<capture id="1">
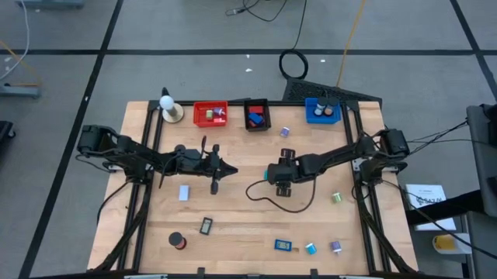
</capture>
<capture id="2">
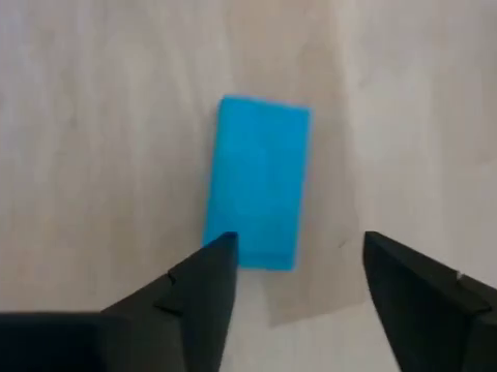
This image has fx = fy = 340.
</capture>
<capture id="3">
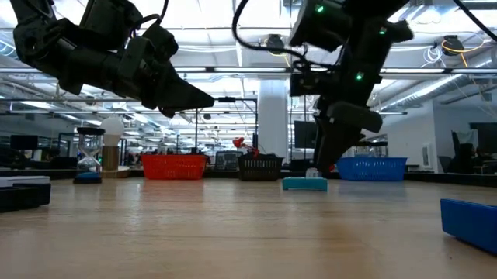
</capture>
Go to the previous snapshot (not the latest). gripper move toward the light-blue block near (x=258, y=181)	14 mm to the left, 14 mm up and 21 mm forward
